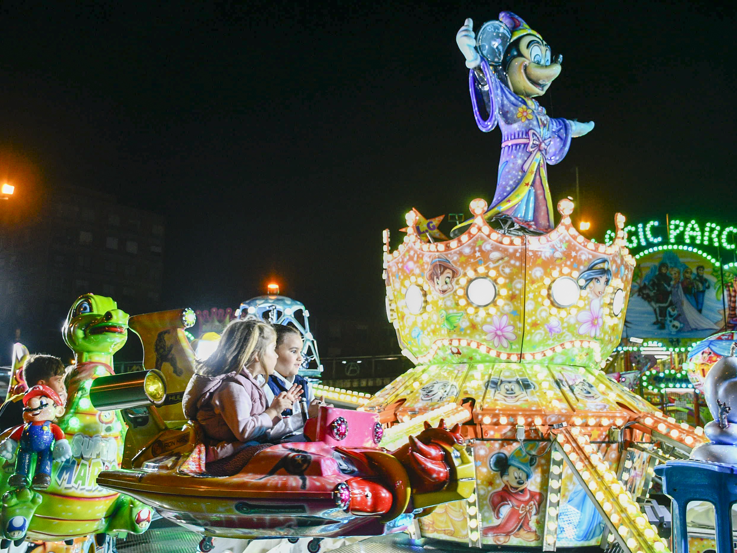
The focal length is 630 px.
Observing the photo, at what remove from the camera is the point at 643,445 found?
296 inches

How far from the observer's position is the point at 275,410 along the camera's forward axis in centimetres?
311

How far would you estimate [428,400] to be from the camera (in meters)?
7.78

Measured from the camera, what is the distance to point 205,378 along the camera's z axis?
3.18m

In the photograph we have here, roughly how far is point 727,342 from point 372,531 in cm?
1050

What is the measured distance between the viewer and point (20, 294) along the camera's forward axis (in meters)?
26.3

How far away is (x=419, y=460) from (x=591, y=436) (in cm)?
528

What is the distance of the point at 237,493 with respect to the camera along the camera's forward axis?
8.98 ft

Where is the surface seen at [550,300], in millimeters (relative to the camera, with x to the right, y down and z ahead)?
(2253, 298, 7899)

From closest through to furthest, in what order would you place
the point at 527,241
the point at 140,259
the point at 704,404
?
the point at 527,241 < the point at 704,404 < the point at 140,259

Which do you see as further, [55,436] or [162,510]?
[55,436]

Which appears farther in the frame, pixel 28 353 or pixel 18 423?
pixel 28 353

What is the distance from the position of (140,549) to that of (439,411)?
3.99 metres

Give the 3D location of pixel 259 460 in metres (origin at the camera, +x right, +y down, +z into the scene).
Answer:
(-0.50, 0.84, 2.89)

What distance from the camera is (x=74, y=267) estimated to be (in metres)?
27.9

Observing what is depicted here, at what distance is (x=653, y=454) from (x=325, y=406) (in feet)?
18.4

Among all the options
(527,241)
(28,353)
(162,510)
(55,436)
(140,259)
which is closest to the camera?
(162,510)

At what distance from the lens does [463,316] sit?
802 cm

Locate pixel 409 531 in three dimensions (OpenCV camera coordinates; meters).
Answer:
(0.53, 3.28, 8.16)

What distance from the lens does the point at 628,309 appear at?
19.3 meters

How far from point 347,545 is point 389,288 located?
11.4 ft

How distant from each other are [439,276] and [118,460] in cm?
451

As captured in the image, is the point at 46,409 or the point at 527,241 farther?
the point at 527,241
